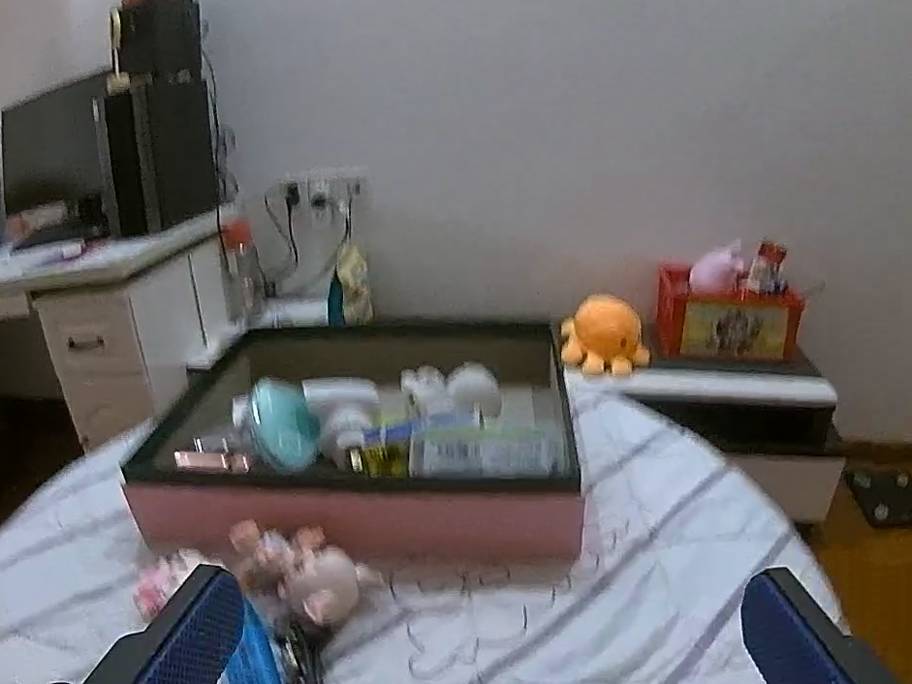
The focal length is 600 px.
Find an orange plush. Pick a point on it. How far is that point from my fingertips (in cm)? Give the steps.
Where the fingertips would meet: at (492, 568), depth ≈ 12.9 cm
Orange plush: at (605, 327), depth ≈ 122.3 cm
Forward = object depth − fingertip depth = 122.3 − 12.9 = 109.4 cm
Right of the fingertips ≈ 24.3 cm
Down from the fingertips ≈ -19.4 cm
Total distance = √(forward² + right² + down²) = √(109.4² + 24.3² + (-19.4)²) = 113.7 cm
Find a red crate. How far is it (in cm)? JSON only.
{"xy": [739, 323], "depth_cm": 125.9}
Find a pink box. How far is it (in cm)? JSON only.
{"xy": [487, 519], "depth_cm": 32.0}
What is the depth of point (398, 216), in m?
1.446
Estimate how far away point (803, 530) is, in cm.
134.0
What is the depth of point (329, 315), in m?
1.371
